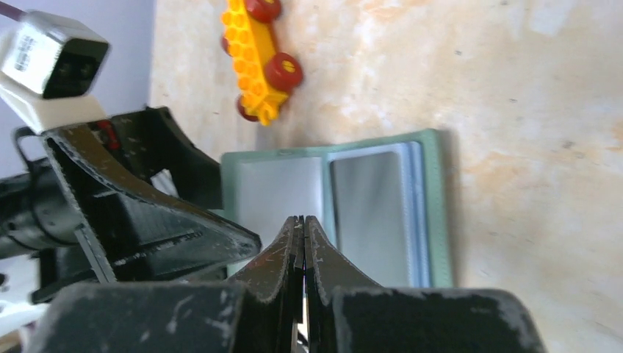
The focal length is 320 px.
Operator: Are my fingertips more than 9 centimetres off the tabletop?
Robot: nope
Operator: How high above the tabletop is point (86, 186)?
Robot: 13.9 centimetres
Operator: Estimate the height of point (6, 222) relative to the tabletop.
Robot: 17.3 centimetres
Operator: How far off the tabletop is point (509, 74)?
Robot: 0.0 centimetres
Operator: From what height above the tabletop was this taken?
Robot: 16.0 centimetres
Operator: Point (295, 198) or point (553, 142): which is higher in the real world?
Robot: point (295, 198)
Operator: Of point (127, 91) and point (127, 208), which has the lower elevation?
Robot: point (127, 91)
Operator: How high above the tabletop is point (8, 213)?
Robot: 17.2 centimetres
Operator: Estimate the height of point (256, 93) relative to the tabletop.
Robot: 3.1 centimetres
